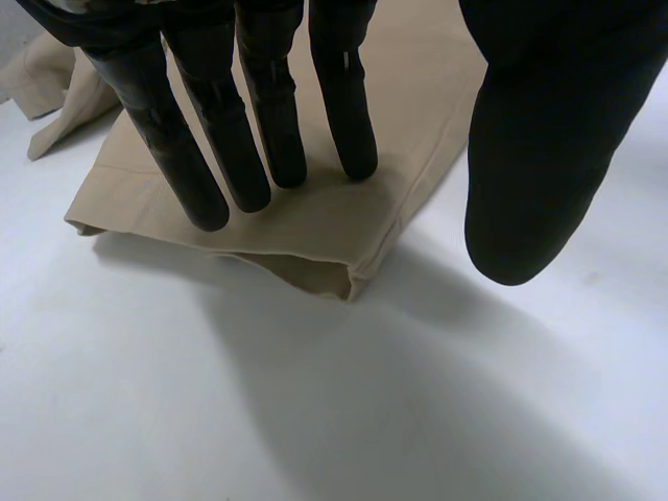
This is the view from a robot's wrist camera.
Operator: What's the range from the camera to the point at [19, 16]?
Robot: Measured from the camera, the point at [19, 16] is 58 cm away.
